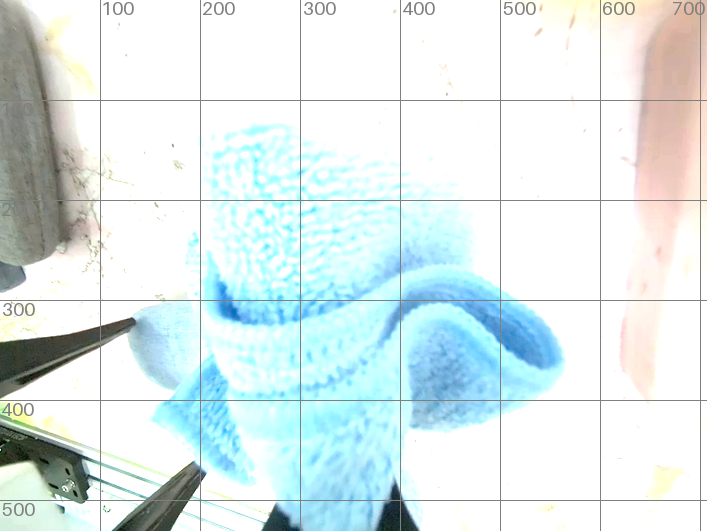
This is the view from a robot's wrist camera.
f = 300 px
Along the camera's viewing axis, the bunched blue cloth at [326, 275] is 5.6 centimeters out.
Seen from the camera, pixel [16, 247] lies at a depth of 19.2 centimeters.
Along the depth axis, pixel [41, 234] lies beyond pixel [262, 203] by 14.6 centimeters.
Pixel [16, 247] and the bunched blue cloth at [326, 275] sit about 26.9 centimeters from each other.
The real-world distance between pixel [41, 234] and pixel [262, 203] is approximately 25.5 centimeters.
